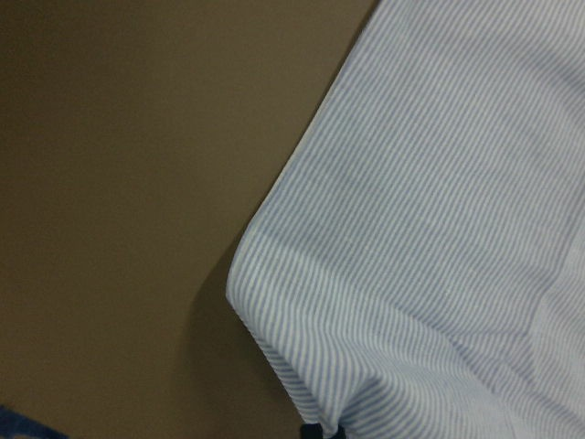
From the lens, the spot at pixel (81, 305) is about 6.4 in away.
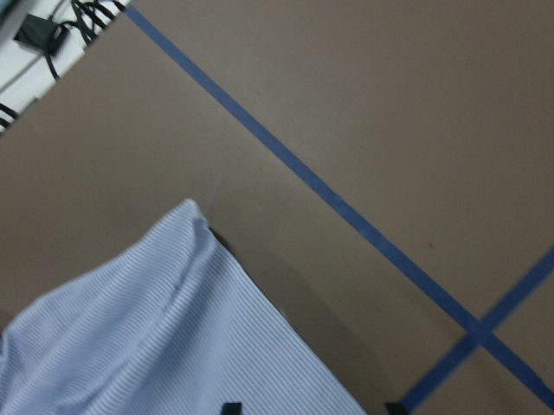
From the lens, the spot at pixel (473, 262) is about 10.2 in away.
